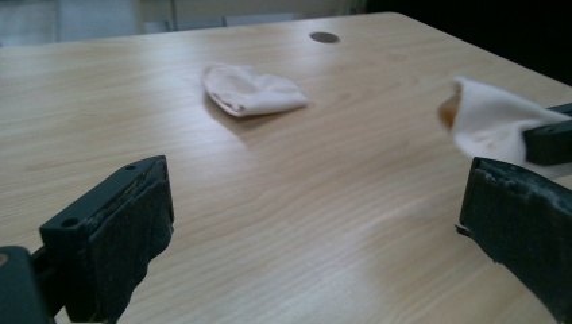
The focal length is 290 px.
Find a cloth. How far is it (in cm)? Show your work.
Position in the image: (247, 92)
Edges: (207, 91), (300, 91)
Apparent size = 300 - 207 = 93 px
Real size: about 9.8 cm
Depth = focal length * real size / apparent size = 290 * 9.8 / 93 = 30.6 cm
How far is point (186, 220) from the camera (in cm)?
19.4
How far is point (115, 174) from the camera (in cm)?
7.4
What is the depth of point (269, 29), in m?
0.487
